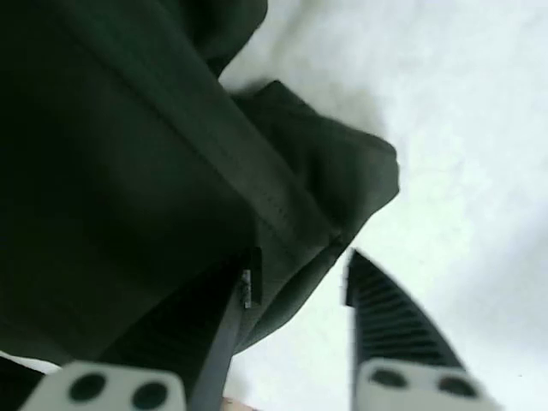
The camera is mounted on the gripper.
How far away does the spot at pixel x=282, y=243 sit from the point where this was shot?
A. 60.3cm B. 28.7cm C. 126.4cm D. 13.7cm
D
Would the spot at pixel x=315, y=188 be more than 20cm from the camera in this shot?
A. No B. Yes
A
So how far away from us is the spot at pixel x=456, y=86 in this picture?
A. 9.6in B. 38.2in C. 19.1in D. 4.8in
D
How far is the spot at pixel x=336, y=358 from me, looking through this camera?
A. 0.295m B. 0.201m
B
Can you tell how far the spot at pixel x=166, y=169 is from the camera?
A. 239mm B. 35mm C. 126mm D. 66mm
C
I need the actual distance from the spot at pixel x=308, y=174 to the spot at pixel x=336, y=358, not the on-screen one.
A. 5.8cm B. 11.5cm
B
